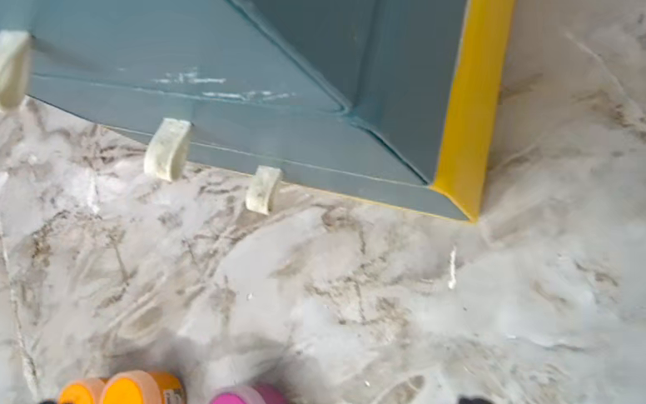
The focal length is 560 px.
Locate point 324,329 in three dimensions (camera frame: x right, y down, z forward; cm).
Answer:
(-0.1, 5.8, 29.9)

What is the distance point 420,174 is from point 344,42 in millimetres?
75

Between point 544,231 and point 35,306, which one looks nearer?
point 544,231

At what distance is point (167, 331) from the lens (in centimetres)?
33.9

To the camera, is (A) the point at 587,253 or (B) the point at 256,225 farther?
(B) the point at 256,225

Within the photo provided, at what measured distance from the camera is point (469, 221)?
0.909ft

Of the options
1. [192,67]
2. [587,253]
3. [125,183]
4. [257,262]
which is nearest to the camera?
[192,67]

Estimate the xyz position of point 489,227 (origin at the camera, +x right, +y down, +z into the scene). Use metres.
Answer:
(0.075, 0.009, 0.274)

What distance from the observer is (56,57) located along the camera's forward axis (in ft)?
0.513

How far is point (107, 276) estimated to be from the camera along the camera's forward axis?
36.8cm

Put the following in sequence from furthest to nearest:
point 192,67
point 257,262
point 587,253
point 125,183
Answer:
point 125,183
point 257,262
point 587,253
point 192,67

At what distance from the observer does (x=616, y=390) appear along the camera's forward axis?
245mm

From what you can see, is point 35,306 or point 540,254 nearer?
point 540,254

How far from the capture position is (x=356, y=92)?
13.5 centimetres

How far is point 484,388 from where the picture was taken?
26.4cm

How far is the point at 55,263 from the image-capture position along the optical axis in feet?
1.283

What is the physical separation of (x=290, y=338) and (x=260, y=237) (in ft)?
0.175

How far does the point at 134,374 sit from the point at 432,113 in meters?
0.212

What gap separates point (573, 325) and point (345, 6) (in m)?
0.184

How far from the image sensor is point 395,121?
0.159 meters

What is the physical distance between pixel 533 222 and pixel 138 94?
0.182 metres

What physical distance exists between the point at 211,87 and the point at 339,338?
17.8 centimetres

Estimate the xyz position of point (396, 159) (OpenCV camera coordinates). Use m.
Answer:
(0.021, -0.013, 0.172)
